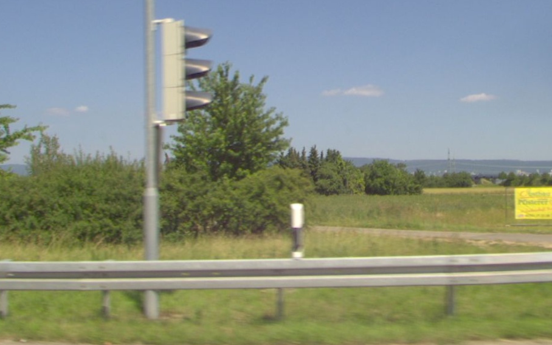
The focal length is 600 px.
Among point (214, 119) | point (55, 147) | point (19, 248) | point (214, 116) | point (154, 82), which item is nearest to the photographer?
point (154, 82)

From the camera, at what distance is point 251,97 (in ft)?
71.7

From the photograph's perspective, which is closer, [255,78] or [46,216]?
[46,216]

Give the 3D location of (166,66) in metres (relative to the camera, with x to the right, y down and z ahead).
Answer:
(-1.28, -1.19, 7.06)

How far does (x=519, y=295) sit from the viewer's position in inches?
336

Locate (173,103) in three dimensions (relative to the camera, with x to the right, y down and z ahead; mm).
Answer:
(-1201, -786, 7098)

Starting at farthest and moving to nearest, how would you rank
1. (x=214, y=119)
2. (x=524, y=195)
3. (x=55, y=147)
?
(x=55, y=147)
(x=524, y=195)
(x=214, y=119)

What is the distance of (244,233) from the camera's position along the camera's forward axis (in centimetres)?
2021

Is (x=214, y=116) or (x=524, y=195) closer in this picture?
(x=214, y=116)

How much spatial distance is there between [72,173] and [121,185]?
248 cm

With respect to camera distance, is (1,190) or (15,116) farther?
(15,116)

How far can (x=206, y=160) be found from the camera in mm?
21652

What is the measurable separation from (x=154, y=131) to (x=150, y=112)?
0.69ft

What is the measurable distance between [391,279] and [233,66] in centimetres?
1624

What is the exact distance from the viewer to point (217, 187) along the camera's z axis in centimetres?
2078

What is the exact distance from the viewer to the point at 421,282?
6226 mm

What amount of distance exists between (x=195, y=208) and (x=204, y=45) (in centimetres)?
1268

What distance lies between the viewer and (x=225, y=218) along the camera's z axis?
66.1 feet

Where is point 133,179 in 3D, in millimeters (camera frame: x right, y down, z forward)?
(-4780, 229, 20236)

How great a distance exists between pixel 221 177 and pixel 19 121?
8.58 meters

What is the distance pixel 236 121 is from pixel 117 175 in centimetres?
444

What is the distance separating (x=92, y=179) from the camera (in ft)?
65.7

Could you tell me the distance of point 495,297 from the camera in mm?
8293
